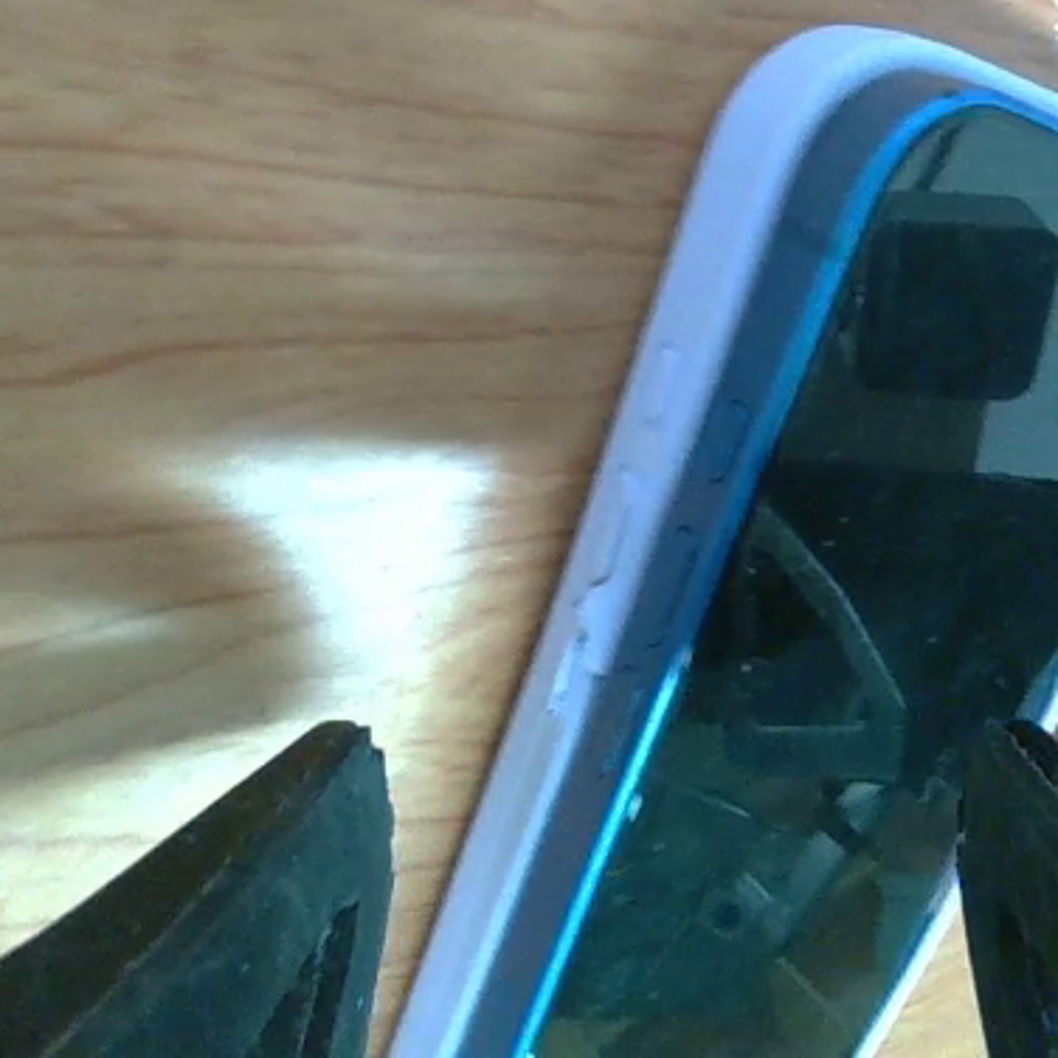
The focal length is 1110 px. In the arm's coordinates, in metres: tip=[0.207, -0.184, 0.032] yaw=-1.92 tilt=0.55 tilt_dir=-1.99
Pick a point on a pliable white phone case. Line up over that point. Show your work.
Pliable white phone case: pixel (797, 85)
Spot straight below the gripper: (617, 715)
Error right in the picture ≈ 0.021 m
Error up in the picture ≈ 0.054 m
Picture right, in the arm's axes = (cos(yaw), sin(yaw)) = (cos(-1.92), sin(-1.92)) = (-0.342, -0.940)
Picture up, in the arm's axes = (-sin(yaw), cos(yaw)) = (0.940, -0.342)
Move = error right · picture right + error up · picture up = 0.021 · (-0.342, -0.940) + 0.054 · (0.940, -0.342) = (0.044, -0.038) m
Target = tip + move = (0.207, -0.184) + (0.044, -0.038) = (0.251, -0.222) m
Distance to move = √(0.044² + (-0.038)²) = 0.058 m
Already lined up (within 0.02 m)? 0.058 ≥ 0.02, so no
